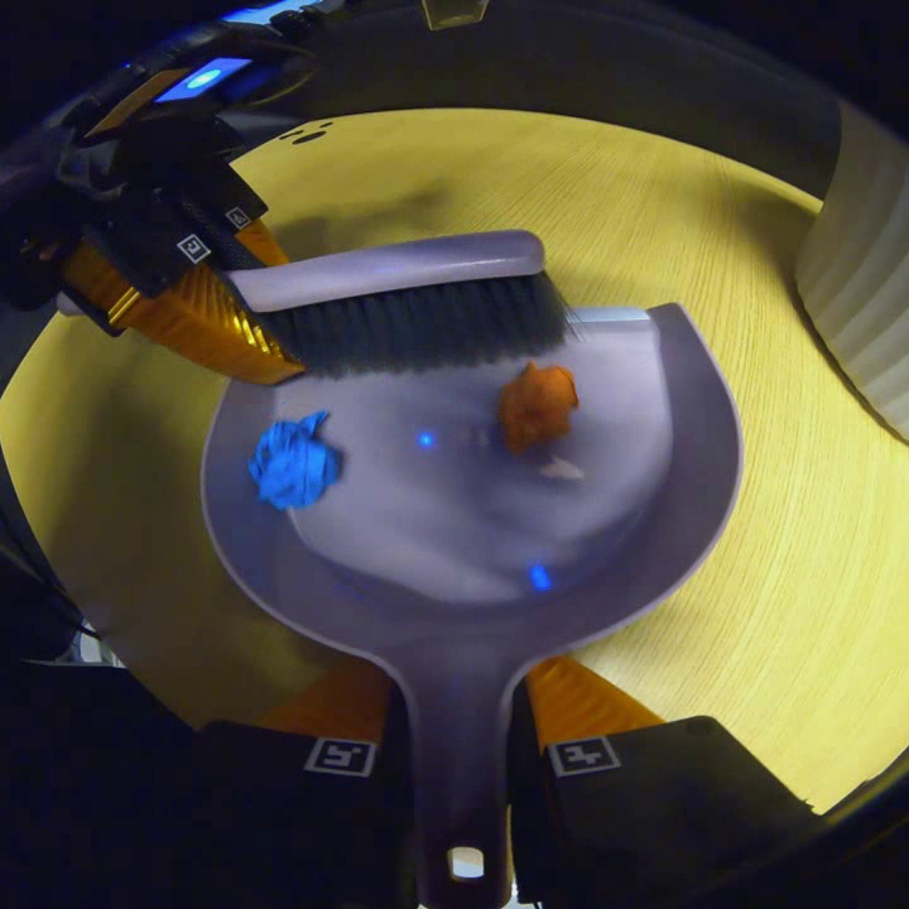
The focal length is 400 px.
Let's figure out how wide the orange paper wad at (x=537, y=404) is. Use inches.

I'd estimate 1.3 in.

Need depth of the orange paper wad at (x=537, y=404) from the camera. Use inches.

It's 5.9 in away.

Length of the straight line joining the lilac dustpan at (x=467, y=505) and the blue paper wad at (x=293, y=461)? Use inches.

Roughly 3.0 in in a straight line.

